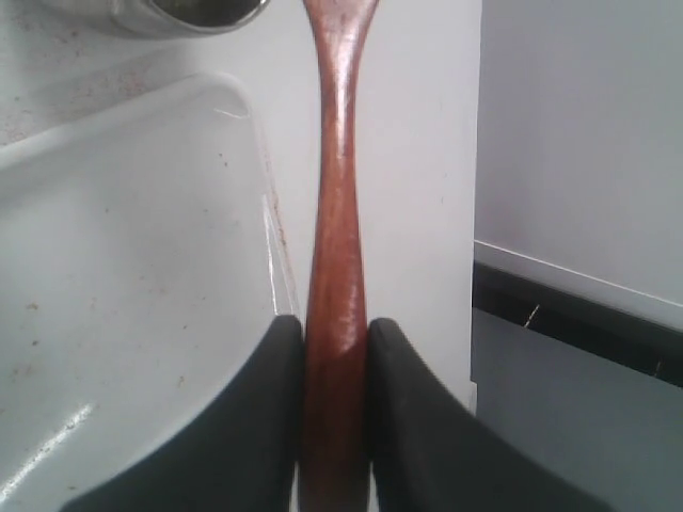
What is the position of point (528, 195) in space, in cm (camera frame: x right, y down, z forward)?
(28.7, -5.7, 80.3)

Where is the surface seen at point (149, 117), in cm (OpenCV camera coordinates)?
(-8.8, -5.3, 24.5)

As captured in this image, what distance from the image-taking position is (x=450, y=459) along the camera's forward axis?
0.226ft

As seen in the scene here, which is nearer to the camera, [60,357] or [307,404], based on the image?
[307,404]

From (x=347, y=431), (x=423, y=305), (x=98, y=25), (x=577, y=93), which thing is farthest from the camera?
(x=577, y=93)

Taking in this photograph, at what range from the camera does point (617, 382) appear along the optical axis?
0.907 metres

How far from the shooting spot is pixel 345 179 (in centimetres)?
11.5

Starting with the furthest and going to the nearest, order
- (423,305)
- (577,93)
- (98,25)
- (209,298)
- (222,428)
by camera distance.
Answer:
(577,93), (423,305), (209,298), (98,25), (222,428)

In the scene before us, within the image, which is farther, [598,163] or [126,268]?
[598,163]

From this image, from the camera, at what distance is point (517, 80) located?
2.319ft

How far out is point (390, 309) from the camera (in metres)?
0.487

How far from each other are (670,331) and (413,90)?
2.146ft

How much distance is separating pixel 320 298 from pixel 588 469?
3.159ft

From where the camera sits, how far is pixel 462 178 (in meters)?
0.551

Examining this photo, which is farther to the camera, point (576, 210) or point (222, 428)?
point (576, 210)

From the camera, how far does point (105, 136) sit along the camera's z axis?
0.752ft

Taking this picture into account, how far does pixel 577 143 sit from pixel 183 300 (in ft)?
1.991

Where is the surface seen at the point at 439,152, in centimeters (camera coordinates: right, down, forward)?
(9.3, -7.6, 49.2)

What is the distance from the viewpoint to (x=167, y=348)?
11.12 inches

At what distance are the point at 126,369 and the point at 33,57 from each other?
0.492 feet

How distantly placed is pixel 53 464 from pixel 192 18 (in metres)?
0.208

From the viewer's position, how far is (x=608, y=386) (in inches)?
35.84

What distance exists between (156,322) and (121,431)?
0.057 m
